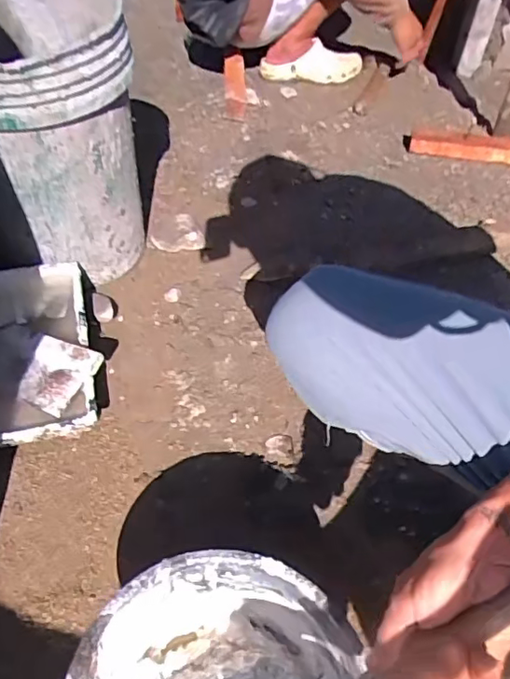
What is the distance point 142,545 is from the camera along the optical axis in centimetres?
70.5

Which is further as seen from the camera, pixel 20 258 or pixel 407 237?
pixel 407 237

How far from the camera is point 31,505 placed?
74.6cm

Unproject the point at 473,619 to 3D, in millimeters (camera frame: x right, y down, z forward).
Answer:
(144, 185, 366)

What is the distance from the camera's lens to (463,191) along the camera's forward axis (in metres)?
1.28

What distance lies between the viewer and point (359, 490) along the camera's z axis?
0.75 meters

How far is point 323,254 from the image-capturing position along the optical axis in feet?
3.39

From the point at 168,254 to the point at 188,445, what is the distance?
42.7cm

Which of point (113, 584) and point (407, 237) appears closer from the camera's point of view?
point (113, 584)

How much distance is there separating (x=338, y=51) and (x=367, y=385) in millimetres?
1541

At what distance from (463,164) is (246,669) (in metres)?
1.18

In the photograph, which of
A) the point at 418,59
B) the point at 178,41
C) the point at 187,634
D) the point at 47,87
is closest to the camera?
the point at 187,634

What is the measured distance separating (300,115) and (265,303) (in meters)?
0.74

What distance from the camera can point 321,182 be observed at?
1309 millimetres

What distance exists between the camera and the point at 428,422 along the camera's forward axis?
455 millimetres

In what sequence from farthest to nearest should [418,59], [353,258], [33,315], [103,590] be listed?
[418,59] → [353,258] → [33,315] → [103,590]

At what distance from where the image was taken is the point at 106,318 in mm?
967

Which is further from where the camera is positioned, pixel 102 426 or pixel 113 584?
pixel 102 426

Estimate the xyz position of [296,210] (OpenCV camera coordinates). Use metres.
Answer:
(0.083, -0.255, 1.210)

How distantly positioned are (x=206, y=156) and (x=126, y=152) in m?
0.47

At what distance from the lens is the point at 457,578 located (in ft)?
1.21

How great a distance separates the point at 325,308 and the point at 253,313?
1.741 ft

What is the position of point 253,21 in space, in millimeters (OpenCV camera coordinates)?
(-8, -794, 1577)
